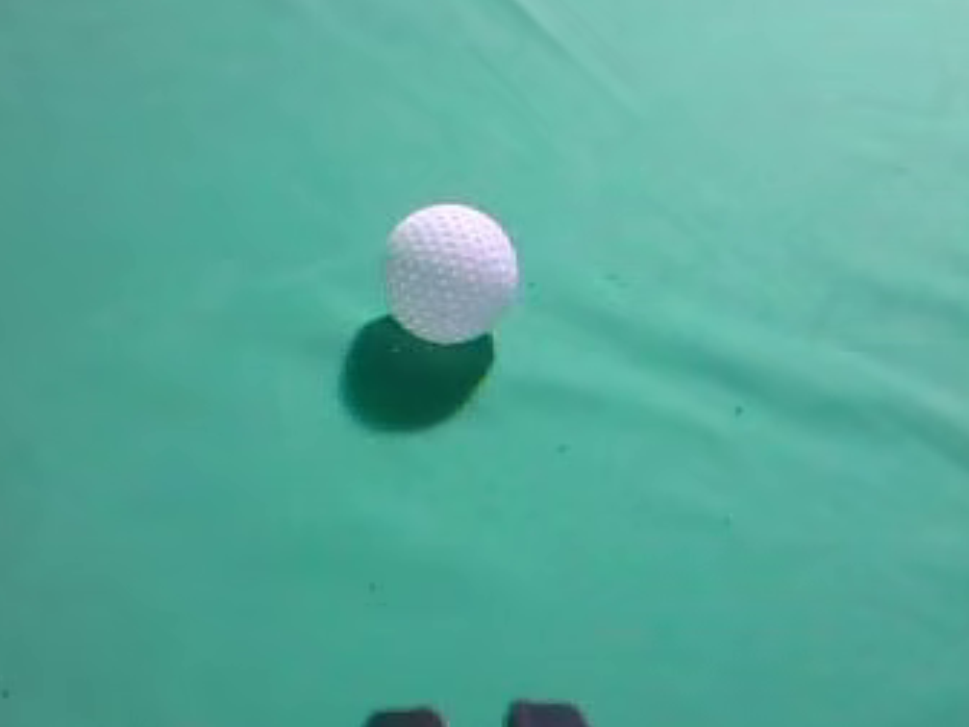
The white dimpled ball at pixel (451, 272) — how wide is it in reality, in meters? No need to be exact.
0.04 m
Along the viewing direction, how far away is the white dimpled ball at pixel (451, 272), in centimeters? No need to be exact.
39 cm
